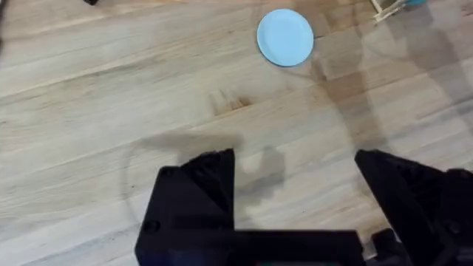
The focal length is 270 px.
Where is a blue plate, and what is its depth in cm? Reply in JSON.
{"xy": [284, 37], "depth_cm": 53.0}
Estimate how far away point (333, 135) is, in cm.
53.5
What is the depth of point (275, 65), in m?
0.527
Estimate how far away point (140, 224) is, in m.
0.467
